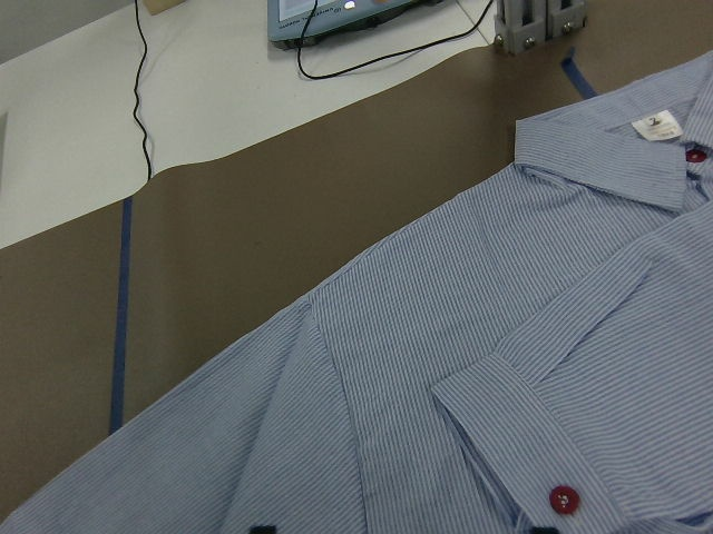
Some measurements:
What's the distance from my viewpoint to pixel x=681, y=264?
I'd say 11.6in.
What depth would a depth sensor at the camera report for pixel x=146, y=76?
Somewhere near 32.3in.
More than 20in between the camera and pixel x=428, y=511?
no
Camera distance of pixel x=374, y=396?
Approximately 12.2in.
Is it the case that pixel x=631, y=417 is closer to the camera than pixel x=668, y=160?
yes
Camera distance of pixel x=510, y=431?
It's about 10.8in away.
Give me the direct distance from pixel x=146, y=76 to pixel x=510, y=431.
Roughly 31.1in.
